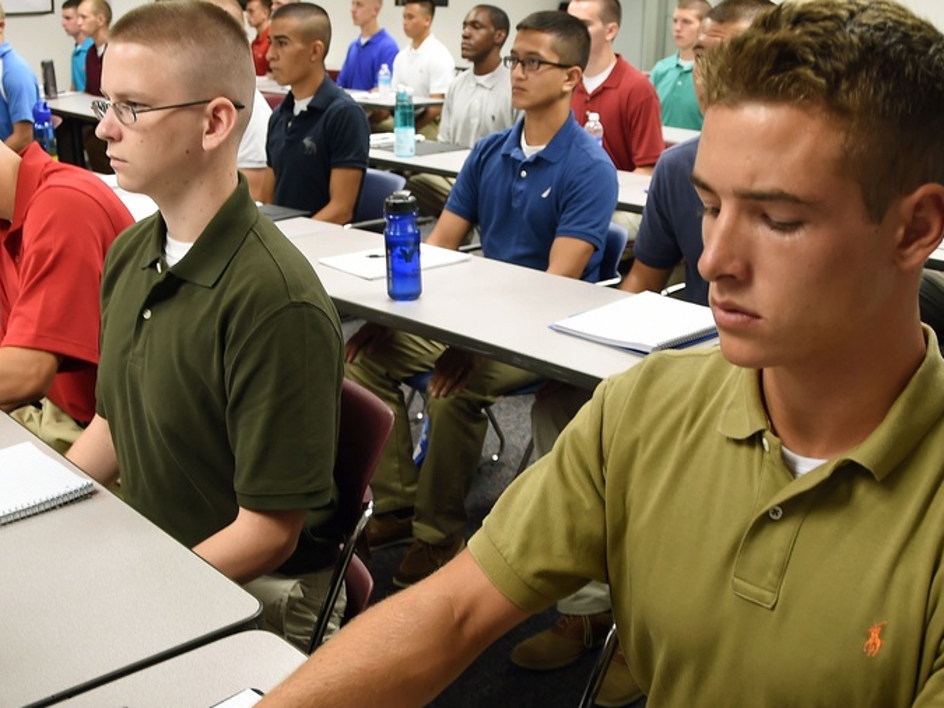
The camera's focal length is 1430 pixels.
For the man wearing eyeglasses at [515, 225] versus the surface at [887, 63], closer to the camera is the surface at [887, 63].
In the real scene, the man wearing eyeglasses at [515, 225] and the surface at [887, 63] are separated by 1.8 m, point to point.
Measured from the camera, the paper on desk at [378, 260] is 2.6 m away.
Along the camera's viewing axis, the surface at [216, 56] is 1.7 m out.
